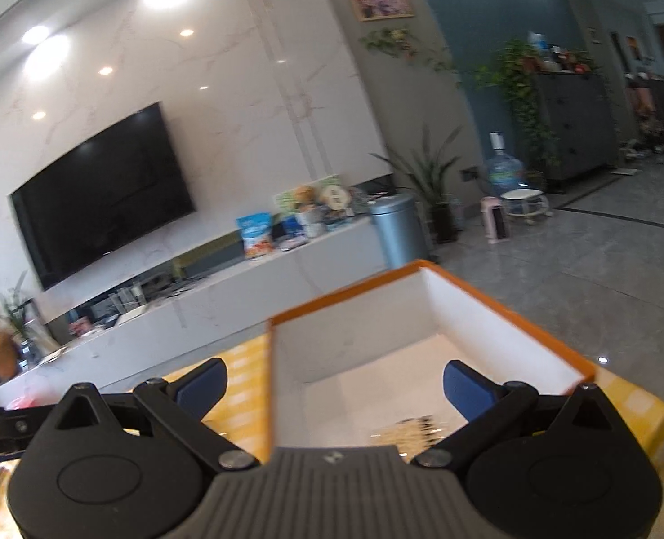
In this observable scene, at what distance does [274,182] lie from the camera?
6.073 feet

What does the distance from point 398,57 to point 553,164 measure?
51.90 inches

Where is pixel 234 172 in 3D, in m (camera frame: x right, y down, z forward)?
(-0.544, -0.547, 1.782)

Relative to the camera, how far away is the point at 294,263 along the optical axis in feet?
5.652

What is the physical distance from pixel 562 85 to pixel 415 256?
190.1cm

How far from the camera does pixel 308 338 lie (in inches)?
15.97

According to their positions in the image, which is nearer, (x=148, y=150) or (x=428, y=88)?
(x=148, y=150)

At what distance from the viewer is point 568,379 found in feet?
0.560

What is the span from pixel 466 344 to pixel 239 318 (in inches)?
59.50

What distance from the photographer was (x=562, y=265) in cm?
117.9

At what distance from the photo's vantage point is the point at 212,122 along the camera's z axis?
1684 millimetres

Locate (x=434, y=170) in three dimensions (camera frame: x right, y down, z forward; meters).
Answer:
(0.661, -0.648, 2.042)

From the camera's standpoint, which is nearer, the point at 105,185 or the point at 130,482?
the point at 130,482

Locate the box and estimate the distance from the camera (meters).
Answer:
(510,317), 0.239 meters

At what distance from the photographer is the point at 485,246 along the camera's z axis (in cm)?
166.2

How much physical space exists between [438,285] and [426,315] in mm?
71

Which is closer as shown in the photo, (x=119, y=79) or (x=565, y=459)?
(x=565, y=459)

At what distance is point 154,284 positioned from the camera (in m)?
1.786
